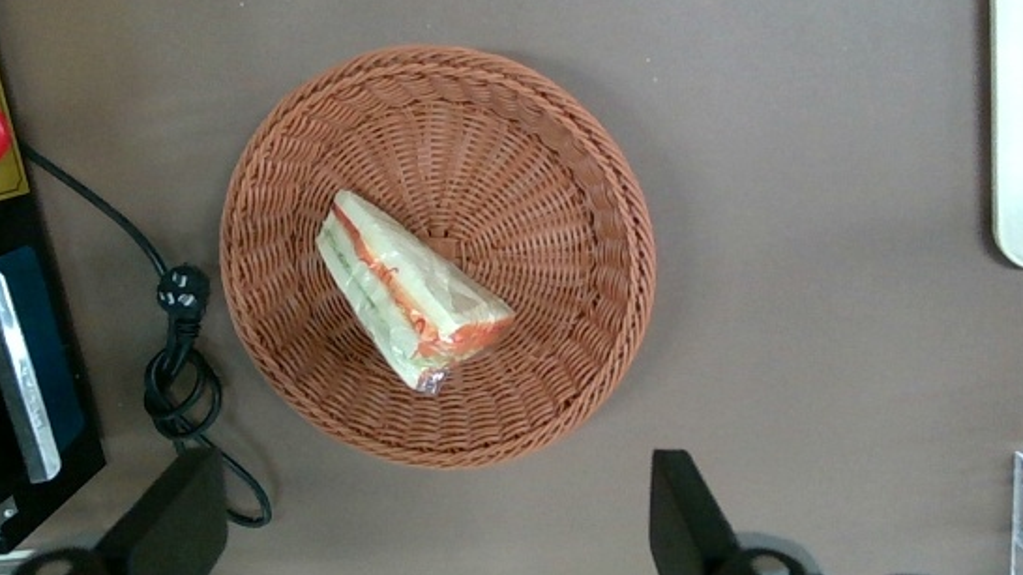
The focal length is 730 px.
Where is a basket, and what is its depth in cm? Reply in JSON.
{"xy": [557, 171], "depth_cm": 50.8}
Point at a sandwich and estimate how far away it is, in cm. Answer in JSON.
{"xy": [409, 294], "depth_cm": 44.1}
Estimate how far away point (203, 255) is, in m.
0.559
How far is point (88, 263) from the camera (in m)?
0.568
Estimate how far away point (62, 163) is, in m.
0.551
